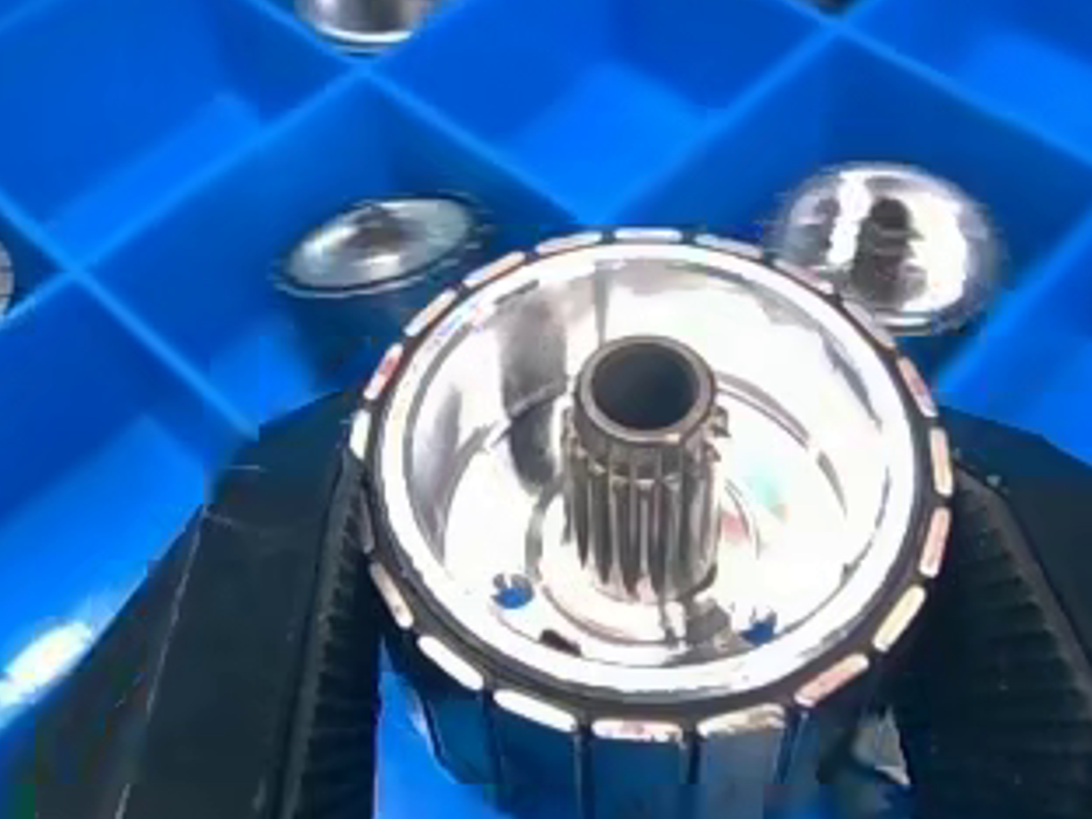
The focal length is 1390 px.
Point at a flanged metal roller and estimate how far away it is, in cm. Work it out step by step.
Position in the image: (659, 470)
Edges: (374, 577), (949, 492)
Size in pixels = sqrt((949 - 374)**2 + (577 - 492)**2) = 581 px
Physical size ~ 3.4 cm
Distance = focal length * physical size / size in pixels = 1390 * 3.4 / 581 = 8.1 cm
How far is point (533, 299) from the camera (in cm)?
9.5
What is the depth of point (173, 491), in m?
0.203
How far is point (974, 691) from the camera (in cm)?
7.7
